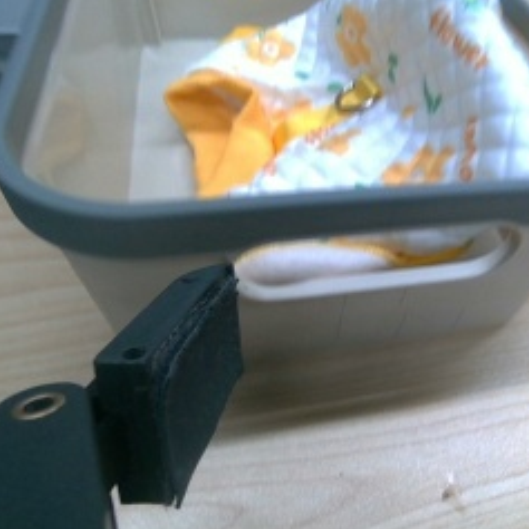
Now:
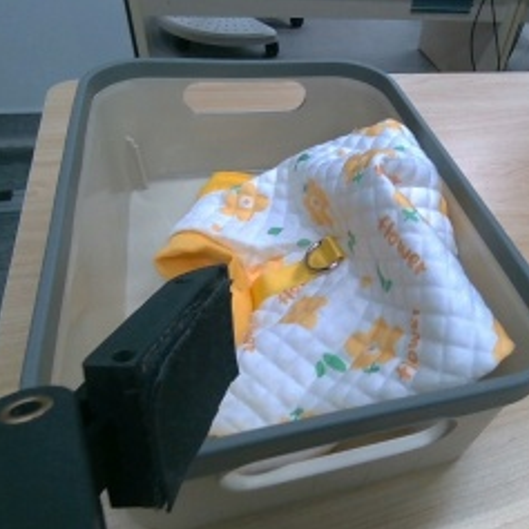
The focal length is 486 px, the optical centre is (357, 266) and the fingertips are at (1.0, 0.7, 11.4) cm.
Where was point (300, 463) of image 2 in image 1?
[327, 279]
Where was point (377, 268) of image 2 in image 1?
[424, 86]
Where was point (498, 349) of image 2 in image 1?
out of view
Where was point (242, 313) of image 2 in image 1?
[261, 154]
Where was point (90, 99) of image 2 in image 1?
out of view
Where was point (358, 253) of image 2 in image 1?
[400, 77]
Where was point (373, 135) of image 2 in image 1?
out of view
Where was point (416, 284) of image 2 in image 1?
[475, 84]
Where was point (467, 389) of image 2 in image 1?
out of view
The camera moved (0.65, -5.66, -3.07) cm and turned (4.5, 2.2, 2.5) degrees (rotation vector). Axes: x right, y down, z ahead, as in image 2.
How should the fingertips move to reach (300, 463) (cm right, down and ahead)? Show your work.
Match in image 1: (327, 279)
Lens distortion: small
Corrected for the turn = (327, 279) rotated by (-4.5, -2.2, -2.5) degrees = (309, 319)
Disparity in y = 319 - 463 = -144 px
Pixels from centre = 319 - 266 = 53 px
Depth = (focal length * move down - pixels from centre * move ahead) / disparity = (486 * (-5.66) - 53 * (-3.07)) / (-144) = (-2750.76 - (-162.71)) / (-144) = -2588.05 / (-144) = 18.0 cm
Right of the camera = (x - centre x) * depth / focal length = (300 - 357) * 18.0 / 486 = -2.1 cm
Down from the camera = (y - centre y) * depth / focal length = (463 - 266) * 18.0 / 486 = 7.3 cm
Offset = (right, down, depth) - fingertips = (-2.1, 7.3, 18.0) - (1.0, 0.7, 11.4) = (-3.1, 6.6, 6.6) cm
Between the fingers? no
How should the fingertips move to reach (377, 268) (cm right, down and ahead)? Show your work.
Match in image 1: (424, 86)
Lens distortion: small
Corrected for the turn = (424, 86) rotated by (-4.5, -2.2, -2.5) degrees = (397, 127)
Disparity in y = 127 - 268 = -141 px
Pixels from centre = 127 - 266 = -139 px
Depth = (focal length * move down - pixels from centre * move ahead) / disparity = (486 * (-5.66) - (-139) * (-3.07)) / (-141) = (-2750.76 - 426.73) / (-141) = -3177.49 / (-141) = 22.5 cm
Right of the camera = (x - centre x) * depth / focal length = (377 - 357) * 22.5 / 486 = 0.9 cm
Down from the camera = (y - centre y) * depth / focal length = (268 - 266) * 22.5 / 486 = 0.1 cm
Offset = (right, down, depth) - fingertips = (0.9, 0.1, 22.5) - (1.0, 0.7, 11.4) = (-0.1, -0.6, 11.1) cm
Between the fingers? no
